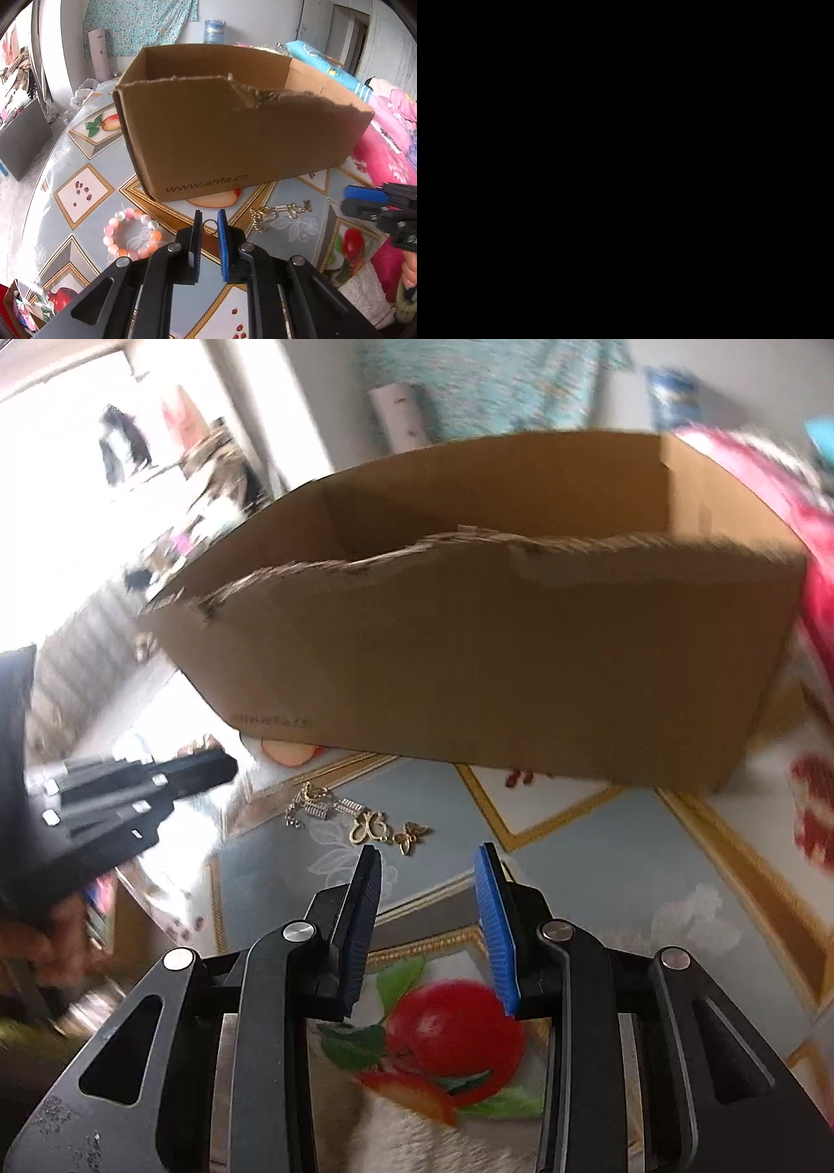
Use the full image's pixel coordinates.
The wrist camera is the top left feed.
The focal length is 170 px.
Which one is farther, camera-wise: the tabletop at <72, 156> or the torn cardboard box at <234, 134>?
the tabletop
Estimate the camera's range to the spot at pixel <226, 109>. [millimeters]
95 mm
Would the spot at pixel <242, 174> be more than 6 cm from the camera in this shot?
yes
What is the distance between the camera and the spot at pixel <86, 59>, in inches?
54.4 in
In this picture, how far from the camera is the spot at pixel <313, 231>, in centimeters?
14.7 cm
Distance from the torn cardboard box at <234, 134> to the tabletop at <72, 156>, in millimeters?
235 mm
